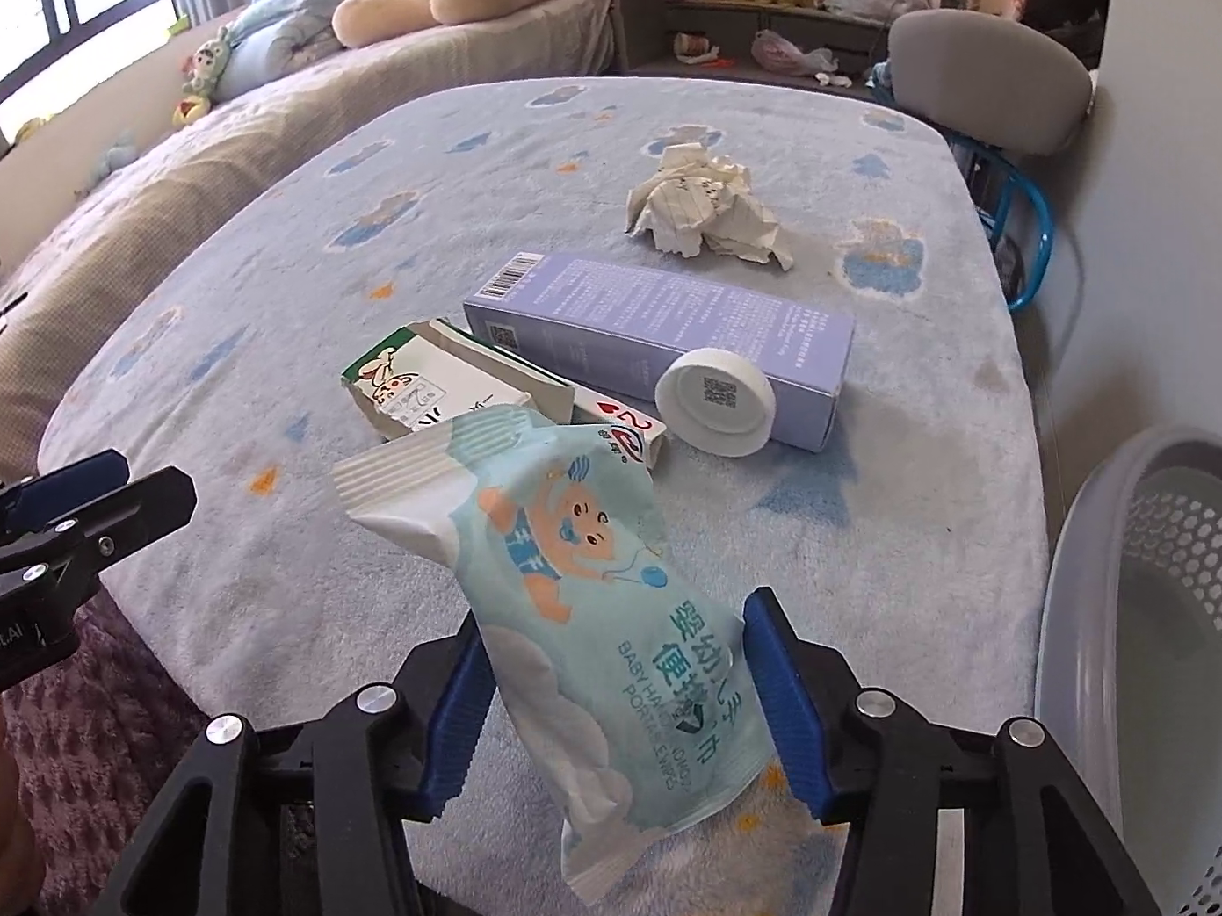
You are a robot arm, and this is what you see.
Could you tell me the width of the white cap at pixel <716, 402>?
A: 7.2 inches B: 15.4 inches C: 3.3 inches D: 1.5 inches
D
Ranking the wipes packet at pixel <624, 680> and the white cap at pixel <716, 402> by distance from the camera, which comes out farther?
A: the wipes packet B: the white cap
B
